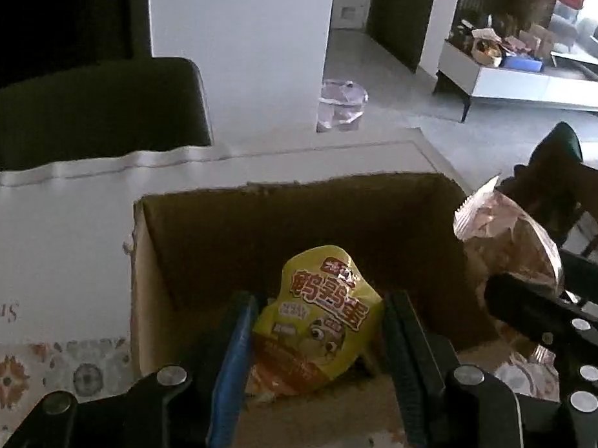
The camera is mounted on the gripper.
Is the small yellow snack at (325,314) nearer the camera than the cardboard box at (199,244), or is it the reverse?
The small yellow snack

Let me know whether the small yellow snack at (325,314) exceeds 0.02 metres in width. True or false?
True

